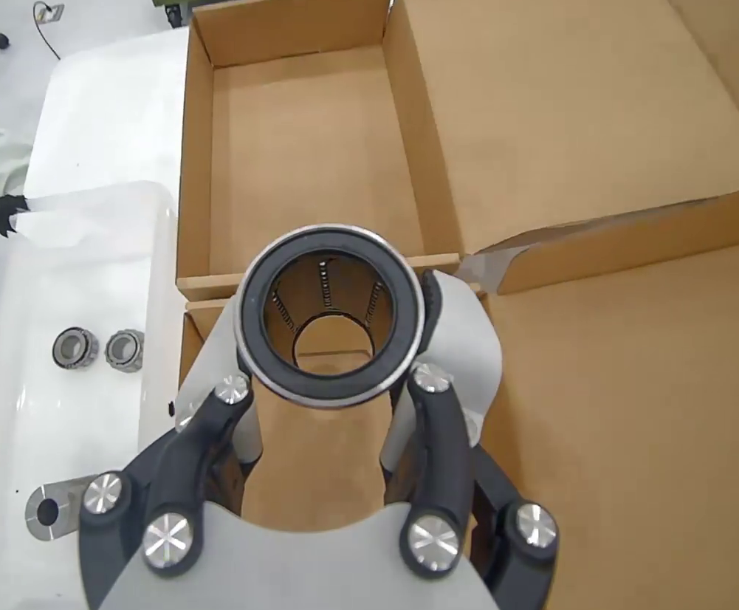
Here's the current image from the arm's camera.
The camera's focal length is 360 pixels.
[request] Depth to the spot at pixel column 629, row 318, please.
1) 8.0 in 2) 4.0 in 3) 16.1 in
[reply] 1
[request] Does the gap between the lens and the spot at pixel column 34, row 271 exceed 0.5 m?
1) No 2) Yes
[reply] 1
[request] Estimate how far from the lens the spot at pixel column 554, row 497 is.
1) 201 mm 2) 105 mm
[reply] 1
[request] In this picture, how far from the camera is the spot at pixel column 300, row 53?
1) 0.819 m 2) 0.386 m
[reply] 2
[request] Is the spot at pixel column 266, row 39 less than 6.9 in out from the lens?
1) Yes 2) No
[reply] 2
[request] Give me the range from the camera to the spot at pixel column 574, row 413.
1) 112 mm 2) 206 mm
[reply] 2
